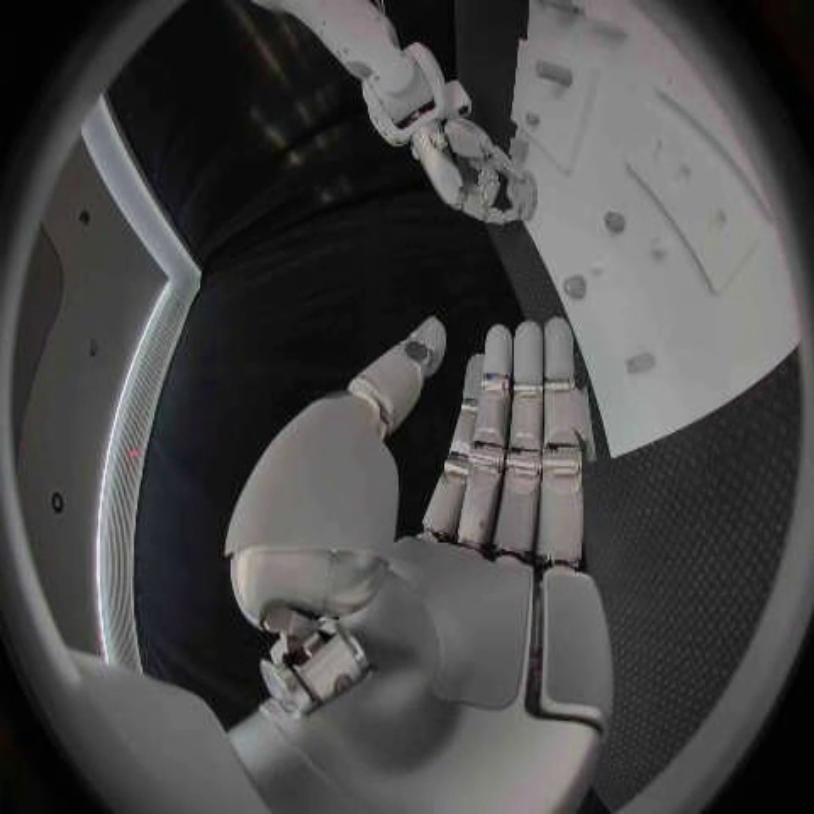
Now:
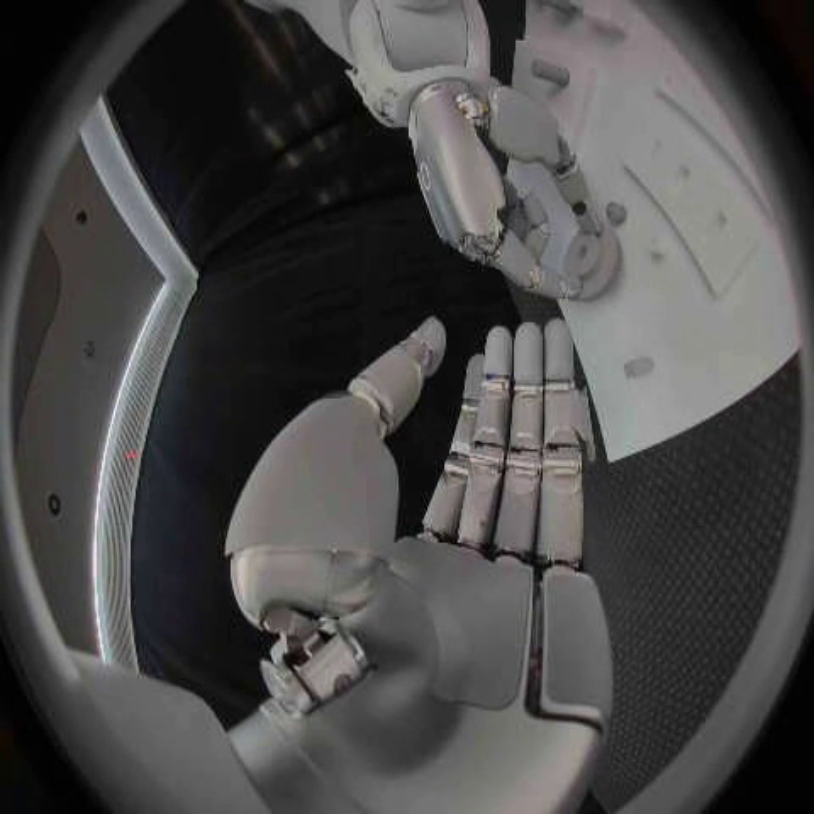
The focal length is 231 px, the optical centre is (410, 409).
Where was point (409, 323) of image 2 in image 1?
[409, 322]
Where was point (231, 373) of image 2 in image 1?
[232, 373]
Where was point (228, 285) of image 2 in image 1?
[228, 285]
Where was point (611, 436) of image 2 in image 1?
[612, 431]
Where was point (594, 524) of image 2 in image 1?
[595, 522]
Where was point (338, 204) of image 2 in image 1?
[339, 203]
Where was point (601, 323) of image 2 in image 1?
[601, 318]
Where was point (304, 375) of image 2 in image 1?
[305, 374]
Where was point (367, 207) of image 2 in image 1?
[367, 207]
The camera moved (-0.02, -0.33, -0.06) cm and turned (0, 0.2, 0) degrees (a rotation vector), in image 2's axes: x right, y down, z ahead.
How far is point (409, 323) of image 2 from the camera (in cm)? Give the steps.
Match in image 1: (409, 322)
Lens distortion: too large to triangulate
Depth ≈ 83.6 cm
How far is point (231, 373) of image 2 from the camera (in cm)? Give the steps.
Match in image 1: (232, 373)
Lens distortion: too large to triangulate
Depth ≈ 83.0 cm
